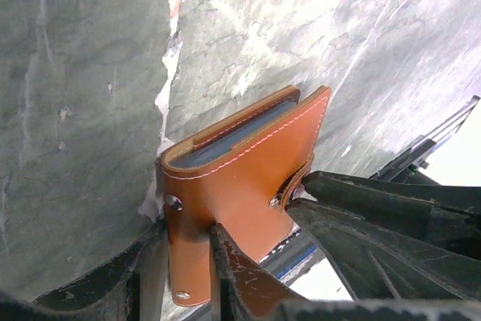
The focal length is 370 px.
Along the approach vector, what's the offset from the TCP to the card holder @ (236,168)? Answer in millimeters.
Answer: 7 mm.
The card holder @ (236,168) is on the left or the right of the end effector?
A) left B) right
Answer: B
